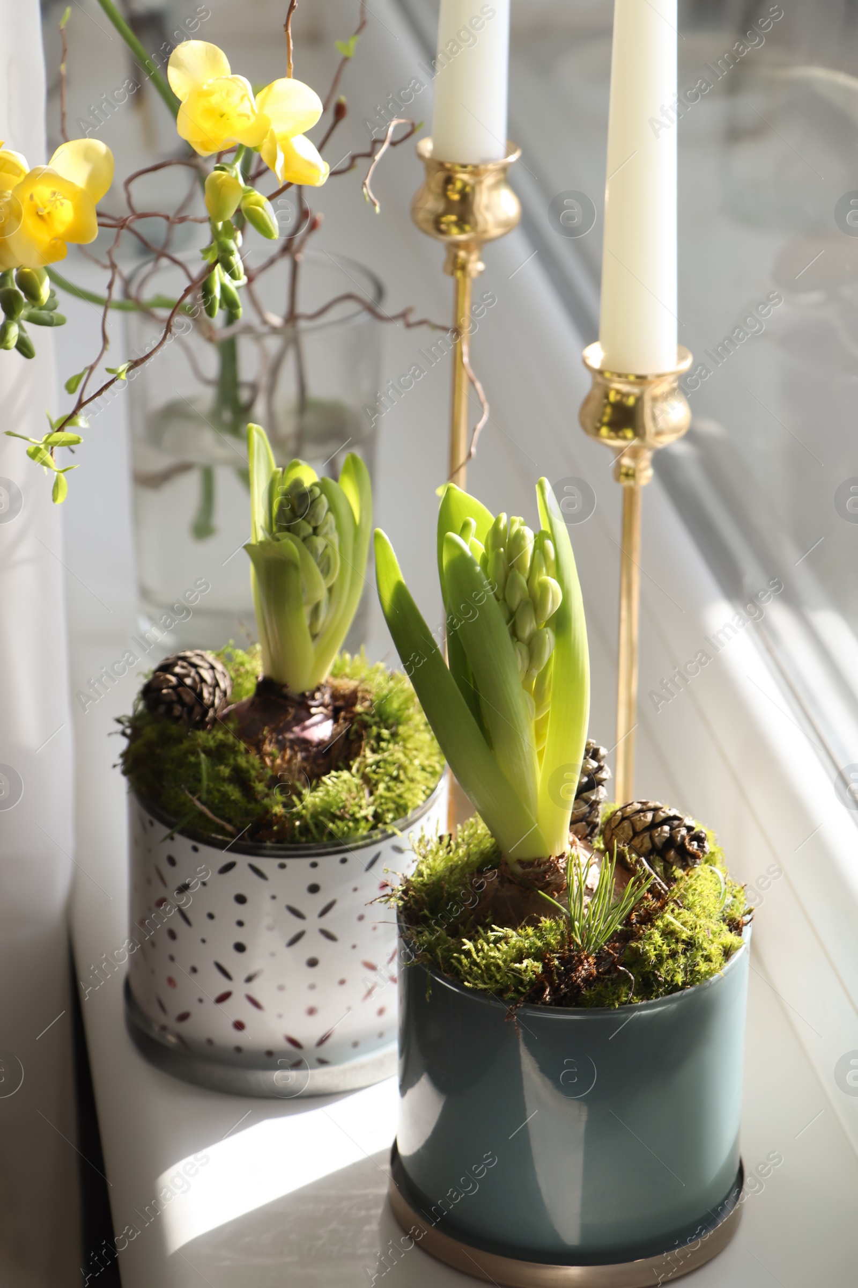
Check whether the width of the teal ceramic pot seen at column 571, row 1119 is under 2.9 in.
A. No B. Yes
A. No
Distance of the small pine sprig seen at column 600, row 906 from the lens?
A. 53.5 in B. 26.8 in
B. 26.8 in
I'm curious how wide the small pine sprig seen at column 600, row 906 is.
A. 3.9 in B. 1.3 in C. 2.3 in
B. 1.3 in
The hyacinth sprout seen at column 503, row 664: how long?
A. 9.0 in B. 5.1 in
B. 5.1 in
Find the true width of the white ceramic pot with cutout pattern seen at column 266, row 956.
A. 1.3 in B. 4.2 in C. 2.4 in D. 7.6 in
B. 4.2 in
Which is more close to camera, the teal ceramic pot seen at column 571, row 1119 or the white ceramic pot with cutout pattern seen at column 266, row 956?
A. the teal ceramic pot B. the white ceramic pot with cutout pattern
A. the teal ceramic pot
